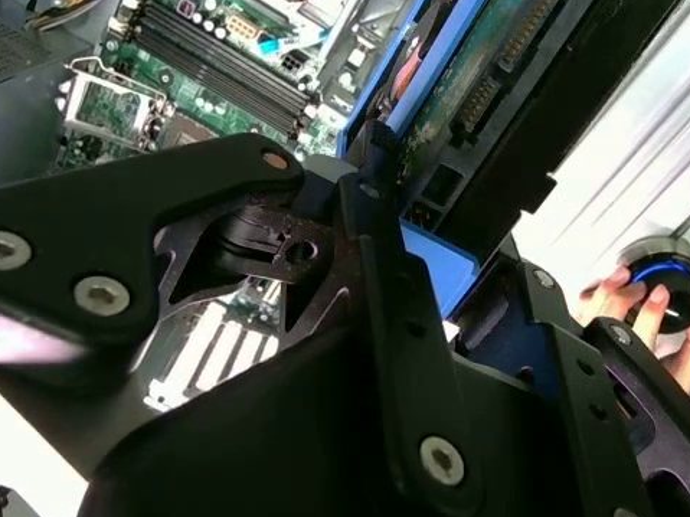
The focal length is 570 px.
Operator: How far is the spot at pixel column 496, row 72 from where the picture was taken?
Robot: Approximately 4.5 inches.
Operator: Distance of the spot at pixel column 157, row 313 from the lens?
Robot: It's roughly 2.9 inches from the lens.
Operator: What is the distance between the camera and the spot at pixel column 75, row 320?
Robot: I'd say 2.6 inches.
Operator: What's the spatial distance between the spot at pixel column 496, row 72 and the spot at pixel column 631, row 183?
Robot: It's about 14.6 inches.
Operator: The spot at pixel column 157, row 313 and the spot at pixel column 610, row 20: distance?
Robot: Roughly 3.9 inches.
